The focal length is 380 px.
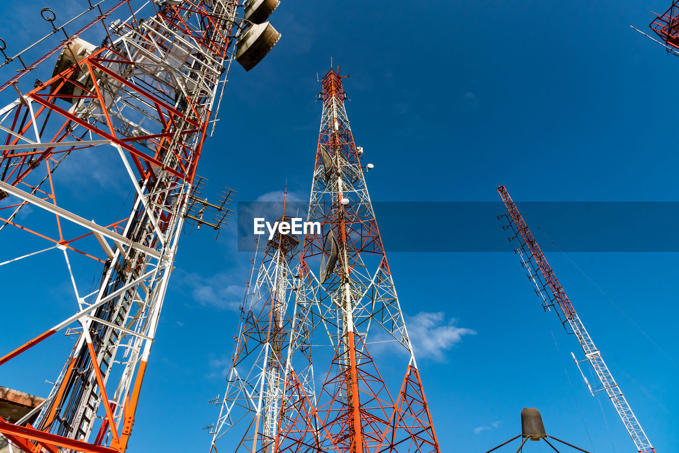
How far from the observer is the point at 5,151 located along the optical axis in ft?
39.5

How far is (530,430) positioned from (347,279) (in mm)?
16643

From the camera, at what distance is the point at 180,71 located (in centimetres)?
1594

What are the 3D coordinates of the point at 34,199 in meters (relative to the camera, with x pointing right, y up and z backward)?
(-7.60, 0.67, -9.49)

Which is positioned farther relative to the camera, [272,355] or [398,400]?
[272,355]

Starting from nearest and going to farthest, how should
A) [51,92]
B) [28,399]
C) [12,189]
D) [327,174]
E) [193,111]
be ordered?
[12,189] < [28,399] < [51,92] < [193,111] < [327,174]

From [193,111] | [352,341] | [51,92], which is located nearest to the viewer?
[51,92]

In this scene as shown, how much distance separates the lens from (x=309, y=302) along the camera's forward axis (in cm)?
2292

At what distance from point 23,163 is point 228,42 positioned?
10.9m

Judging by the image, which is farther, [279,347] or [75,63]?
[279,347]

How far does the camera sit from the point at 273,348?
3012 cm

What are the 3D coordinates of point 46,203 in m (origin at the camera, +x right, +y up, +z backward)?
(-7.39, 0.58, -9.60)

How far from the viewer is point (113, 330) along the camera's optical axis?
1075 centimetres

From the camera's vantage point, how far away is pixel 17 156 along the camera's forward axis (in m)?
12.2

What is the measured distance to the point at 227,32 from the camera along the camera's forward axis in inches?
774

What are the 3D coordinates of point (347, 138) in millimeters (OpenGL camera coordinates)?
(621, 7084, -30719)

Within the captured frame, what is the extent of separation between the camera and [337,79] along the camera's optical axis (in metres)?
35.0

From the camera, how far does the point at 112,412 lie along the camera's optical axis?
8.60 meters

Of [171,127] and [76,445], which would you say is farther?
[171,127]

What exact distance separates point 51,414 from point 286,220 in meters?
27.9

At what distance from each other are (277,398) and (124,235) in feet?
67.8

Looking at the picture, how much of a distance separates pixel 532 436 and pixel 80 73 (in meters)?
17.3

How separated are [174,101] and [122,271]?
349 inches
